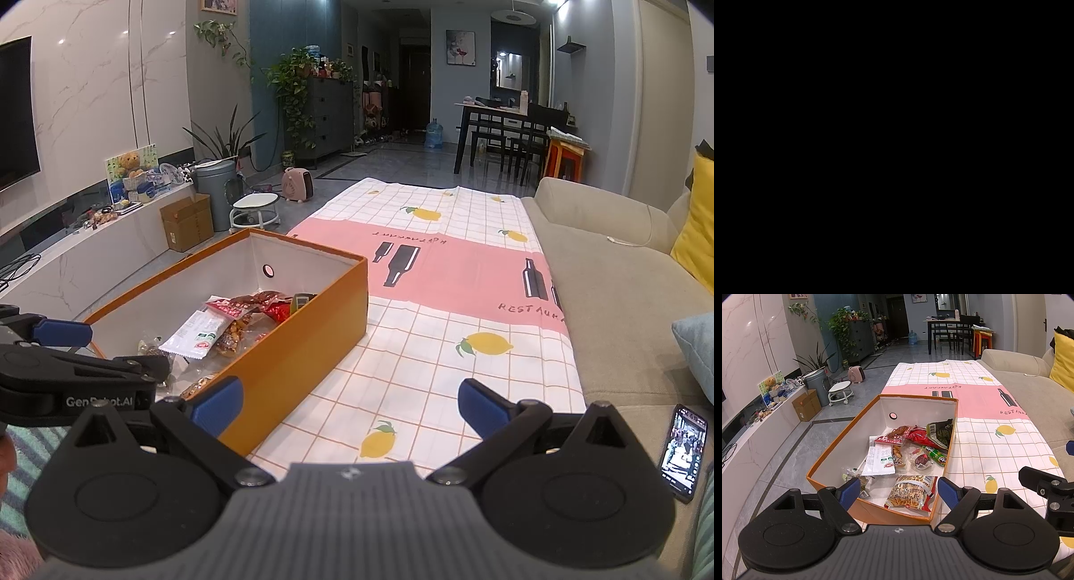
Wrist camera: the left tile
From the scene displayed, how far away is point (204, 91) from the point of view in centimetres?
185.9

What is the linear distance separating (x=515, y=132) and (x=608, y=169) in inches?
69.52

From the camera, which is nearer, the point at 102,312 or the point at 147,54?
the point at 102,312

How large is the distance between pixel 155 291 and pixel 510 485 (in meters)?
0.43

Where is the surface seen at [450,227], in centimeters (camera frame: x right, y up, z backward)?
(23.8, 18.2, -78.3)

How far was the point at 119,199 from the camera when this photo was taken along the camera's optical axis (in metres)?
1.45

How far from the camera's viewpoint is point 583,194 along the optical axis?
3.023ft

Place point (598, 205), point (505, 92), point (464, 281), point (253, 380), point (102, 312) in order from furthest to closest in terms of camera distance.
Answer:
point (505, 92)
point (598, 205)
point (464, 281)
point (102, 312)
point (253, 380)

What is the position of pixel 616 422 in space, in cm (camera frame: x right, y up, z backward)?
(7.2, -3.3, -6.5)

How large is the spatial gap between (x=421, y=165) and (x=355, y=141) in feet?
4.22

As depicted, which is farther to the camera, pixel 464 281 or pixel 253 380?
pixel 464 281

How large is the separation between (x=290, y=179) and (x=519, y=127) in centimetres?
276.5

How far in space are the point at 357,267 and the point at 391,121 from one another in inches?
227.00

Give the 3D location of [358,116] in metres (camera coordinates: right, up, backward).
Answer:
(0.088, 2.663, -4.270)

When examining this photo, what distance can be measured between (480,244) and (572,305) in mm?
258

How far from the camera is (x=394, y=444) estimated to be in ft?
1.05

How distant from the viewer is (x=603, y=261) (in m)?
0.65

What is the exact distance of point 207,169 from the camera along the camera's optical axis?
166.4 cm

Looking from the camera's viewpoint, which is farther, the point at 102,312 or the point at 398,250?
the point at 398,250

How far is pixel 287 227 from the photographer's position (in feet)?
6.18

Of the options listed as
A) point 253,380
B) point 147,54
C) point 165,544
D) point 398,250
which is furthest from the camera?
point 147,54

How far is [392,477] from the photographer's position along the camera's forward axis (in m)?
0.06

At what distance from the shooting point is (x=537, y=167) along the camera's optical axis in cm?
330.7
